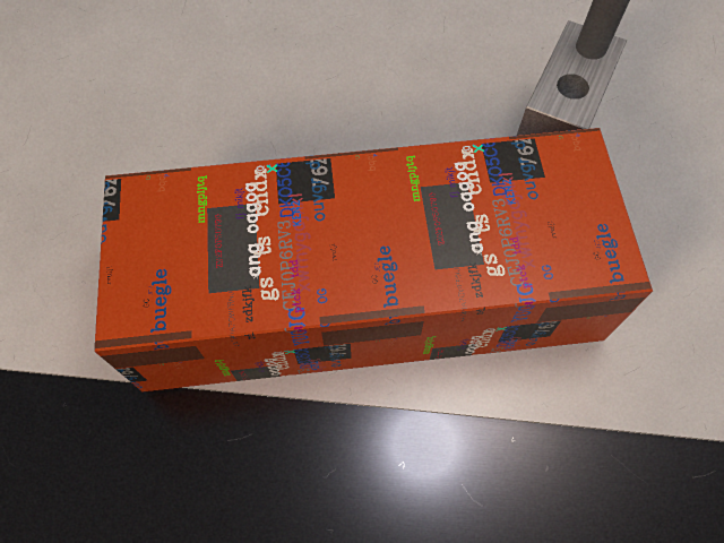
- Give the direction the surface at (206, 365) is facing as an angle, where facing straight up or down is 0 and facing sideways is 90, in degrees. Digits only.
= 90
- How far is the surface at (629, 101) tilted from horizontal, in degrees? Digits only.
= 0
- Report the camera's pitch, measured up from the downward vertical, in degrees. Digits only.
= 25
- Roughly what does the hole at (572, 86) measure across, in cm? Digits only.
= 1.5
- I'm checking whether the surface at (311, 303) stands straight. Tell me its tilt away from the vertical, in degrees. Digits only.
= 90
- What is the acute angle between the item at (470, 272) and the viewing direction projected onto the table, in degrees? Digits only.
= 84
